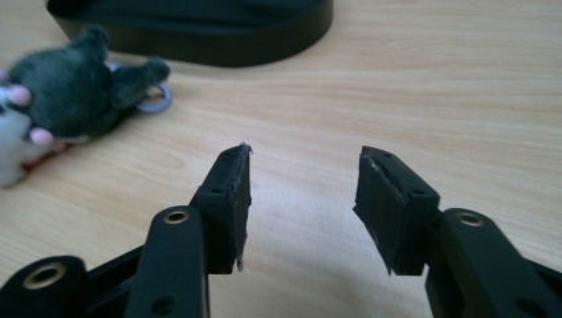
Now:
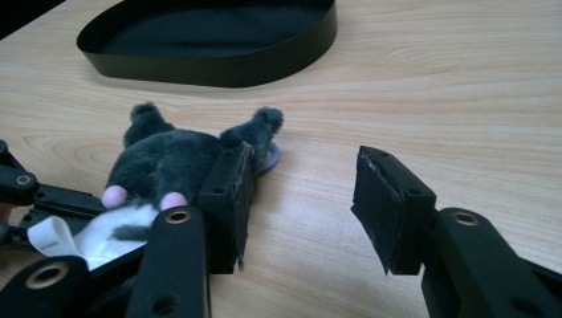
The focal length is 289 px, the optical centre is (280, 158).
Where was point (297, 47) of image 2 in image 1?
[295, 30]
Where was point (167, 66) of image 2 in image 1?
[154, 41]
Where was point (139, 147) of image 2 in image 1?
moved
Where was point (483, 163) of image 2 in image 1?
[477, 156]
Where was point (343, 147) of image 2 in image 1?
[342, 135]
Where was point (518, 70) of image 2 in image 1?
[508, 69]
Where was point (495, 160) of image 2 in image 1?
[488, 154]
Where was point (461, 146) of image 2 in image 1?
[457, 139]
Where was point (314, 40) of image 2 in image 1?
[312, 24]
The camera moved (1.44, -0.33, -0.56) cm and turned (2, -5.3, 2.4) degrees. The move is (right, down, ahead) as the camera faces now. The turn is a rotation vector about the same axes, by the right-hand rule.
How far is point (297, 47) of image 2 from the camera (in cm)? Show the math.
Match in image 1: (295, 30)
Lens distortion: small
Corrected for the turn = (295, 30) rotated by (-2, 5.3, -2.4) degrees = (316, 40)
Disparity in x = 316 - 297 = 19 px
Pixels from centre = 316 - 280 = 36 px
Depth = (focal length · move right - pixels from centre · move ahead) / disparity = (289 · 1.44 - 36 · (-0.56)) / 19 = (416.16 - (-20.16)) / 19 = 436.32 / 19 = 23.0 cm
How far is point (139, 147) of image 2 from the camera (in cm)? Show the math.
Match in image 1: it moved, so can't triangulate
Depth ≈ 14.2 cm
